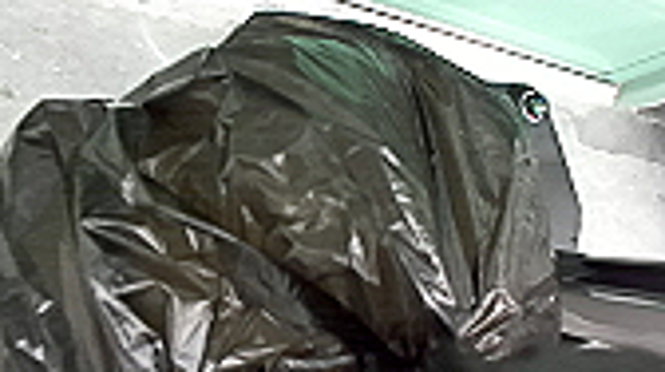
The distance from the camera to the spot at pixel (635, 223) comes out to 123.3 cm.
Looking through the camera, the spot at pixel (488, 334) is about 12.4 cm away.
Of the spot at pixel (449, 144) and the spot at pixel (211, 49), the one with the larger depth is the spot at pixel (211, 49).
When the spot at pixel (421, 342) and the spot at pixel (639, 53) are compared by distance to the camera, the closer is the spot at pixel (421, 342).
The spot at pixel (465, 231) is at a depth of 13.2 cm.
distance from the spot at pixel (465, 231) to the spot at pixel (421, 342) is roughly 4.2 cm
